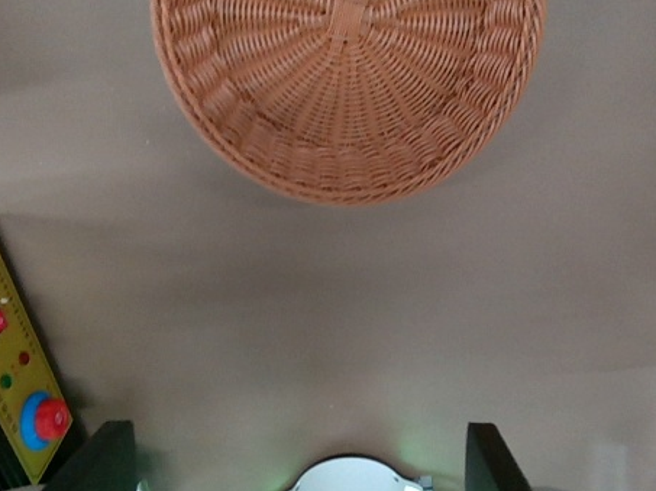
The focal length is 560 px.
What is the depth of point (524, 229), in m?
0.560
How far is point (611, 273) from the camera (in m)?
0.584
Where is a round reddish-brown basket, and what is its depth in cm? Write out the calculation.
Pixel: (348, 41)
Edge pixels: (157, 49), (536, 49)
Apparent size = 536 − 157 = 379 px
Real size ≈ 28.8 cm
Distance from the camera = focal length × real size / apparent size = 560 × 28.8 / 379 = 42.6 cm
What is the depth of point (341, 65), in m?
0.473
